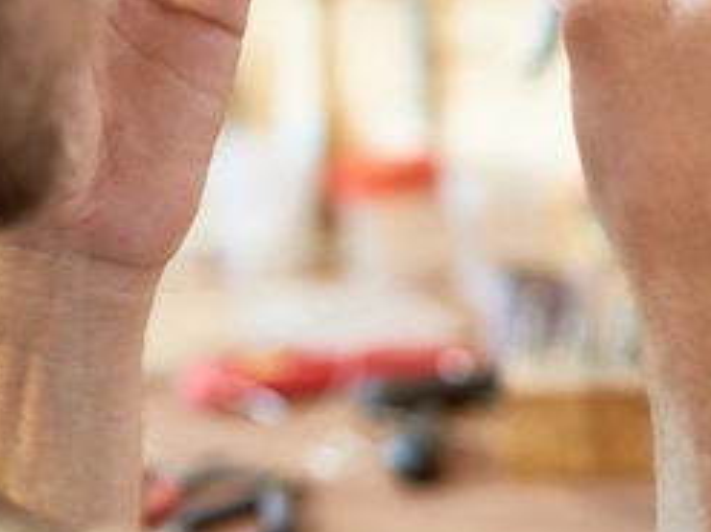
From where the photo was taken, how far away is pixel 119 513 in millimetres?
1030

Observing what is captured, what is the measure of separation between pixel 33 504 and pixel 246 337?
42.1 inches

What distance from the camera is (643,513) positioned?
5.00 feet

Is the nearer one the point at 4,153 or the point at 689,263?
the point at 4,153

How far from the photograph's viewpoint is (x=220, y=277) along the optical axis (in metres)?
2.39

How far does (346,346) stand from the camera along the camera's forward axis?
1.97 metres

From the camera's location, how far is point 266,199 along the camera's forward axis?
7.83 ft

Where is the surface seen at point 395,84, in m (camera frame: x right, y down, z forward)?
(0.04, -0.20, 2.47)

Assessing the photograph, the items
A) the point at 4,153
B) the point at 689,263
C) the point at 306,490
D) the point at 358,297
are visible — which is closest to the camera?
the point at 4,153

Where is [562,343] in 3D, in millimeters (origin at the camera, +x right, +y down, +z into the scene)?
(160, 60, 1748)

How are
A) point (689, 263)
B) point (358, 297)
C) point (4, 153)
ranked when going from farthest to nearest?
point (358, 297), point (689, 263), point (4, 153)

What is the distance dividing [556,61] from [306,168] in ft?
0.94

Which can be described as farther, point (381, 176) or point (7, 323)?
point (381, 176)

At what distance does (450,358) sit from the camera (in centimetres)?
190

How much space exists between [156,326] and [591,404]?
630 millimetres

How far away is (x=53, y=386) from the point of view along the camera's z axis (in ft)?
3.35

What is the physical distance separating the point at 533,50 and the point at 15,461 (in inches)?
55.4

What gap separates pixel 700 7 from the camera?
89cm

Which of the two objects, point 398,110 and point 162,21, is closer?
point 162,21

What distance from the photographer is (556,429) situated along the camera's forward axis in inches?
63.5

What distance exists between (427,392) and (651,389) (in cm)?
86

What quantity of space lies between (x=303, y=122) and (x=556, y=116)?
11.7 inches

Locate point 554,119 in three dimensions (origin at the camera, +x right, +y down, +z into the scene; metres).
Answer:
(0.21, -0.15, 2.36)
